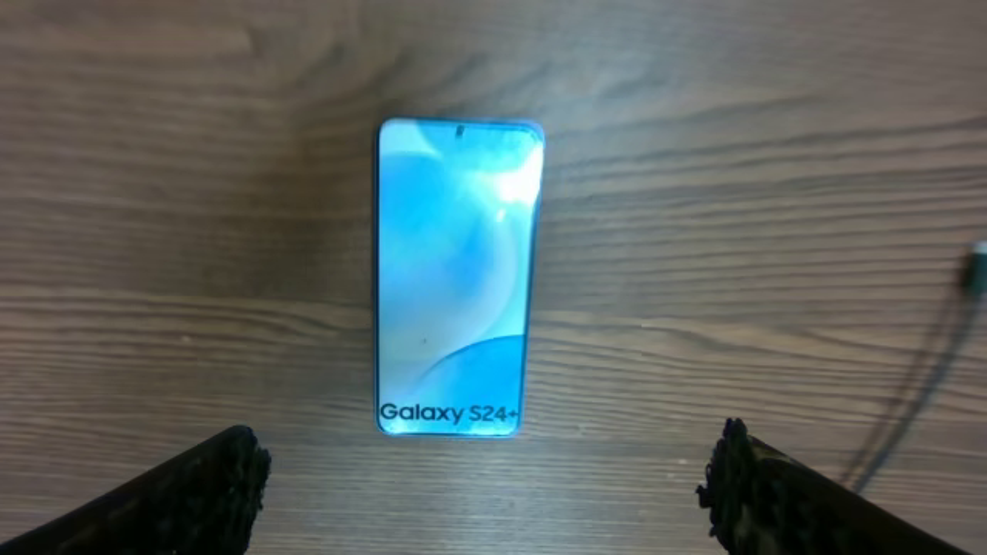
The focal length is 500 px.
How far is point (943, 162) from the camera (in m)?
0.25
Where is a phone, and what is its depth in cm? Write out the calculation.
Pixel: (457, 190)
Endpoints: (450, 436), (461, 121)
Span in pixels = √((461 - 450)² + (436 - 121)²) = 315 px
Actual span ≈ 15.6 cm
Depth = focal length · actual span / span in pixels = 500 · 15.6 / 315 = 24.8 cm
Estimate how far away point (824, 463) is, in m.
0.29
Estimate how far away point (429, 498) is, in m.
0.28
